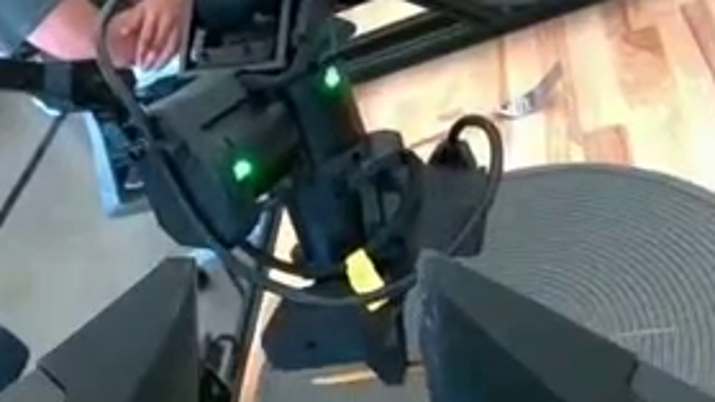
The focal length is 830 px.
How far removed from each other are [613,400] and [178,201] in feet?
1.11

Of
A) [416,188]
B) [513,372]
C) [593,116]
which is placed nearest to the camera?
[513,372]

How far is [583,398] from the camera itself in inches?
2.85

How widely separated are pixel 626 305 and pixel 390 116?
0.36m

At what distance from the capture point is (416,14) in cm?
94.0

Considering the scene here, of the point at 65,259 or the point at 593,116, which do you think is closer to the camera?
the point at 593,116

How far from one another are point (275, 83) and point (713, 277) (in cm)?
32.2

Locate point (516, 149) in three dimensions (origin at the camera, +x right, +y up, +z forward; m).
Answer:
(0.132, 0.045, 0.737)

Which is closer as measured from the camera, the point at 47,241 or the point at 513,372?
the point at 513,372

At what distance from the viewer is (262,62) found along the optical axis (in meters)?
0.40

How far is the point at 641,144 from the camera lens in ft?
2.22

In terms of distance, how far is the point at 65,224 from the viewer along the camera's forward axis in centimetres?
287.6

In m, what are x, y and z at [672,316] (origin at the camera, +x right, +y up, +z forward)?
(0.192, -0.070, 0.552)

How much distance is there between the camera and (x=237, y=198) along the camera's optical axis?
1.261 ft

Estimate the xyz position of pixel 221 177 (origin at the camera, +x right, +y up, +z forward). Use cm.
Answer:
(-6.3, 1.1, 37.8)

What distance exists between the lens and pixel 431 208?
45.4 centimetres

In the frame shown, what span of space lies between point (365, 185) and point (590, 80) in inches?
15.29

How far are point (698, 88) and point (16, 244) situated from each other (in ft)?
8.91

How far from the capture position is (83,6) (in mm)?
1236

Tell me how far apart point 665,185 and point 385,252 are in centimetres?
27.4

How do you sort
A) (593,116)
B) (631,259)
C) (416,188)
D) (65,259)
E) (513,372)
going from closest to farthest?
(513,372)
(416,188)
(631,259)
(593,116)
(65,259)

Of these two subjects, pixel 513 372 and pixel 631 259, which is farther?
pixel 631 259

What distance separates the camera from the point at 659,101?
704 mm
